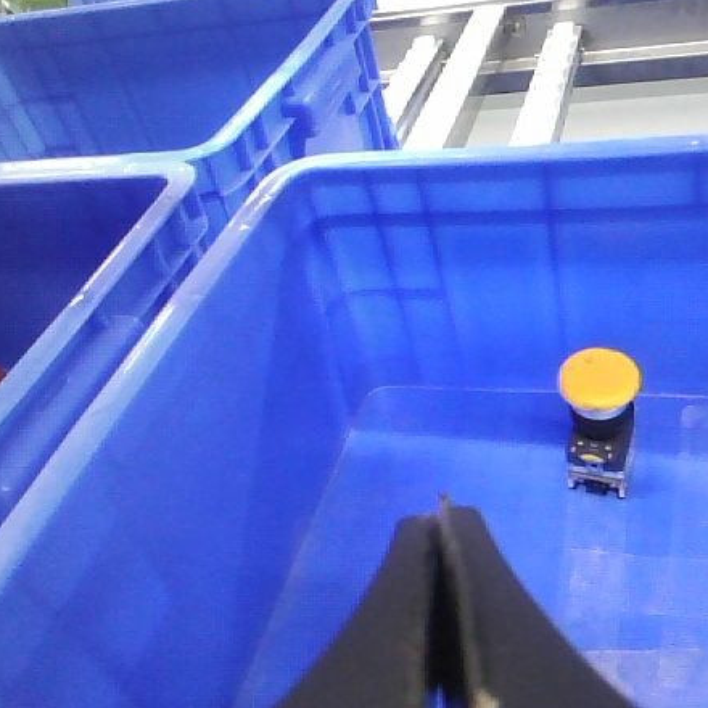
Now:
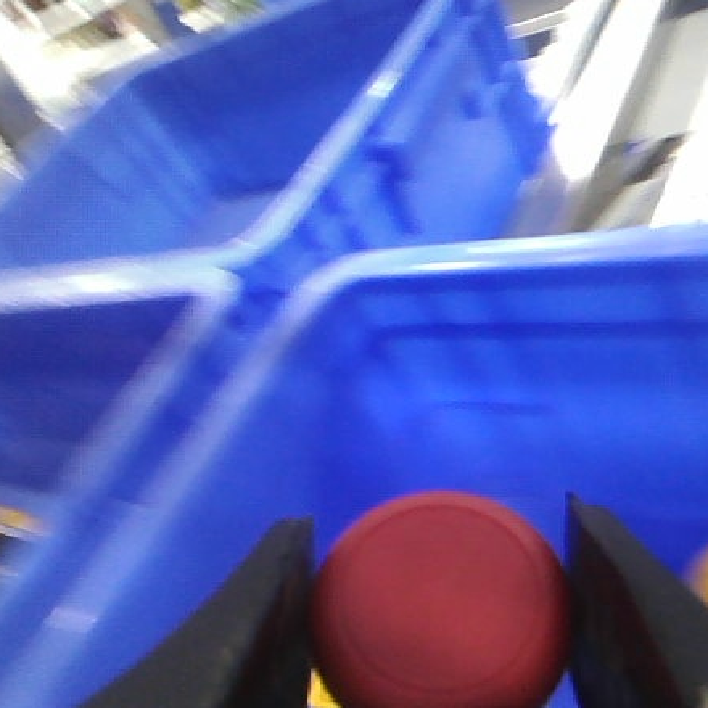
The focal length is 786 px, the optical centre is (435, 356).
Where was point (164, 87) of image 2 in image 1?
[23, 43]
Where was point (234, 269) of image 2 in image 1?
[193, 165]
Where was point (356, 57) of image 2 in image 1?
[234, 50]
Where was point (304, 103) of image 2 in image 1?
[172, 85]
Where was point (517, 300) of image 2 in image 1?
[443, 191]
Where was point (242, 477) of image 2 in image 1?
[232, 296]
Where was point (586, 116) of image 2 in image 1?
[423, 134]
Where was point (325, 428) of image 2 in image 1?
[279, 285]
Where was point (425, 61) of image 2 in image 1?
[324, 51]
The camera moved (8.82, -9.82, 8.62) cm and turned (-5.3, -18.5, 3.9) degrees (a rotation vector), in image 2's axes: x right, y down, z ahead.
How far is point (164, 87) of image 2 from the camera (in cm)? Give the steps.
In image 1: (23, 43)
Lens distortion: small
Corrected for the turn = (23, 43) rotated by (5.3, 18.5, -3.9) degrees = (279, 14)
Disparity in x = 279 − 164 = 115 px
Pixels from centre = 279 − 435 = -156 px
Depth = (focal length × move right − pixels from centre × move ahead) / disparity = (786 × 8.82 − (-156) × 8.62) / 115 = (6932.52 − (-1344.72)) / 115 = 8277.24 / 115 = 72.0 cm
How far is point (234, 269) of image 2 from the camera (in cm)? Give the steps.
In image 1: (193, 165)
Lens distortion: small
Corrected for the turn = (193, 165) rotated by (5.3, 18.5, -3.9) degrees = (437, 105)
Disparity in x = 437 − 234 = 203 px
Pixels from centre = 437 − 435 = 2 px
Depth = (focal length × move right − pixels from centre × move ahead) / disparity = (786 × 8.82 − 2 × 8.62) / 203 = (6932.52 − 17.24) / 203 = 6915.28 / 203 = 34.1 cm
